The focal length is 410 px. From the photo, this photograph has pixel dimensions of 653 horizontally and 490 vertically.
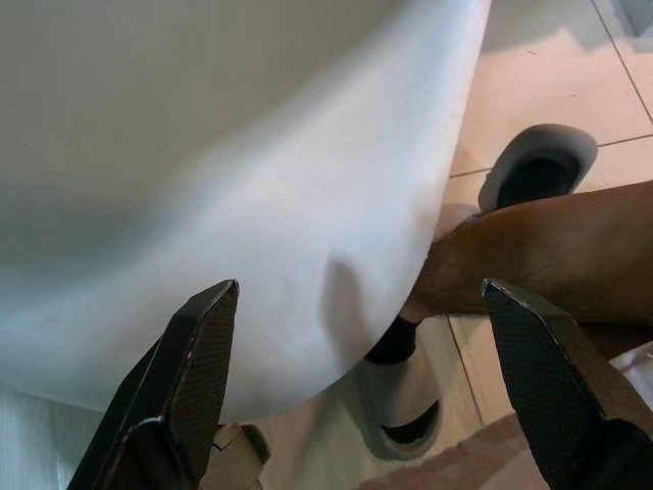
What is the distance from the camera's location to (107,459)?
61mm

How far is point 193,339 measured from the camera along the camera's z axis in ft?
0.262

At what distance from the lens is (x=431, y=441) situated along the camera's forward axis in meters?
0.521

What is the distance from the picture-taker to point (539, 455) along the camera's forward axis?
8.3 centimetres

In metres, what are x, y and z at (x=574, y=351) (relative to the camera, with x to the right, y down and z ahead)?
(0.046, 0.021, 0.077)

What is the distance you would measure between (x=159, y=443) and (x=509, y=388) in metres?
0.076

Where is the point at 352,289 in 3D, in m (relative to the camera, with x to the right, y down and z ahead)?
(0.012, 0.023, 0.189)

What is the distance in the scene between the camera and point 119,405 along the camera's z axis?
2.67 inches

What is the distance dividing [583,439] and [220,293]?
0.079 metres

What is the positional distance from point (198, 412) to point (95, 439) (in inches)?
0.73

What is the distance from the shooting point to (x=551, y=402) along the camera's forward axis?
8.0cm

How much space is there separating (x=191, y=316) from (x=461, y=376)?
0.584 meters

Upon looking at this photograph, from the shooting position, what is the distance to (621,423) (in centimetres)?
6.6

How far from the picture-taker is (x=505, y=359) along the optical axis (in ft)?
0.325

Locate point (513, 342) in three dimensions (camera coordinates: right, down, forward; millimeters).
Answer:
(43, 24, 95)

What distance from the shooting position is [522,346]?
0.298 ft

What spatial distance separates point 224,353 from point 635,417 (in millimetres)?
78
